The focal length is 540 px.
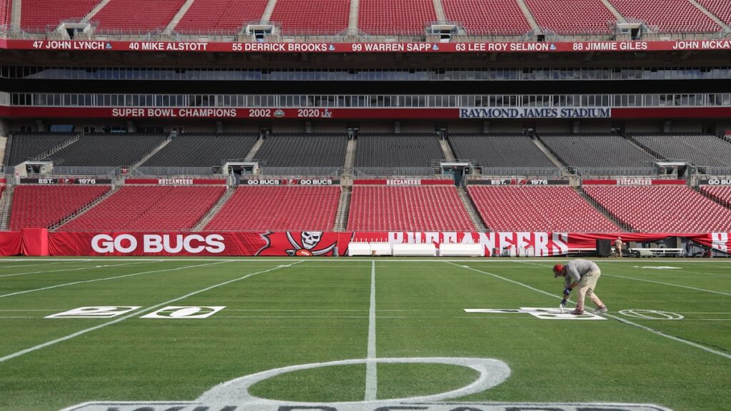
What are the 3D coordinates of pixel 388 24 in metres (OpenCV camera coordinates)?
(2.45, -19.12, 56.62)

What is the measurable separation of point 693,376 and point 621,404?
1680 millimetres

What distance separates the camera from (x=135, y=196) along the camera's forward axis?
144 feet

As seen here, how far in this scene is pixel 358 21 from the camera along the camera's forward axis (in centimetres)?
5759

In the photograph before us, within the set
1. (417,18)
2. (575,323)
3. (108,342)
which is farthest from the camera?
(417,18)

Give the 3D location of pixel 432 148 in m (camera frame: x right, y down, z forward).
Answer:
(6.45, -5.49, 51.81)

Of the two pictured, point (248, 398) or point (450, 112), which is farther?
point (450, 112)

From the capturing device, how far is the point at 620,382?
20.3 feet

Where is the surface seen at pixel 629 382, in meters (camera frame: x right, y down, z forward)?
(3.05, 2.03, 6.17)

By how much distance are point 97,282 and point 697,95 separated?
56.6 m

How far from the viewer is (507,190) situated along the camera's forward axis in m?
44.6

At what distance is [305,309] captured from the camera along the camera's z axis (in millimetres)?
11672

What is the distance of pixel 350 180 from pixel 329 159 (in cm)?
393

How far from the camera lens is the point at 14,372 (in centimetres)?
650

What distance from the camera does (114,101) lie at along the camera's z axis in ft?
178

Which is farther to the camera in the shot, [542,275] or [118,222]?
[118,222]

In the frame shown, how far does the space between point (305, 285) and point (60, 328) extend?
7.88m

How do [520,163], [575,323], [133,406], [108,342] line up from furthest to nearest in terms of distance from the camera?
[520,163], [575,323], [108,342], [133,406]

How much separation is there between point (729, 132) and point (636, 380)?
2346 inches

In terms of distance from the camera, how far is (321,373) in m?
6.50

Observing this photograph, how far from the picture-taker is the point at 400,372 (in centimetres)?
657

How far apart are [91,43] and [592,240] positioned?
151ft

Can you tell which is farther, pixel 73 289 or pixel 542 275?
pixel 542 275
